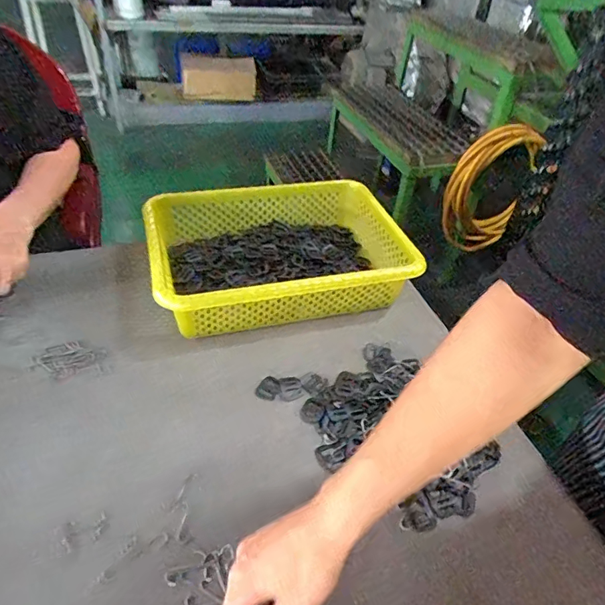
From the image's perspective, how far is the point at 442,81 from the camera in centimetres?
210.6

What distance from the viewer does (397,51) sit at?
2049 mm

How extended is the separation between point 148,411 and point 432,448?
1.056 feet

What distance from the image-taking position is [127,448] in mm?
484

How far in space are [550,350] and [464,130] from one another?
6.658ft

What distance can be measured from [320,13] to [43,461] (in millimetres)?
2473

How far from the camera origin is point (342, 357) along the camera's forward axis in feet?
1.975

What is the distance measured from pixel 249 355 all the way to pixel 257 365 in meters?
0.020

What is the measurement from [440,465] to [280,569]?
12.9 centimetres

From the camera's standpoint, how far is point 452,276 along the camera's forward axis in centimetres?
151.7

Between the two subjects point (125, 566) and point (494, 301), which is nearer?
point (494, 301)

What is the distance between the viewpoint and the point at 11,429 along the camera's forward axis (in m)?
0.488

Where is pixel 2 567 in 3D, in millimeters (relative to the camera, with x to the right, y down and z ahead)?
(-251, 221, 393)

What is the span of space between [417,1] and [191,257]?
1925mm

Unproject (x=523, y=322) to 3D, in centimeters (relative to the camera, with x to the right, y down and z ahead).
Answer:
(15.4, 1.4, 32.6)

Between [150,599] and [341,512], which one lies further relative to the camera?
[150,599]

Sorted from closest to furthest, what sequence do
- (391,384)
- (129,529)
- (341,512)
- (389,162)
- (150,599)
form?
(341,512), (150,599), (129,529), (391,384), (389,162)

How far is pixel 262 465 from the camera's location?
48.9 cm

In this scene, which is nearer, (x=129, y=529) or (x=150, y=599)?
(x=150, y=599)

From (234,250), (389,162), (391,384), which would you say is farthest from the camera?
(389,162)

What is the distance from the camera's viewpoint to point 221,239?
0.750 metres

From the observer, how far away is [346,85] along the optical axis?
2278mm

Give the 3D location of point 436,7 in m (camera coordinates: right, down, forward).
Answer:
(0.591, -1.301, 2.068)
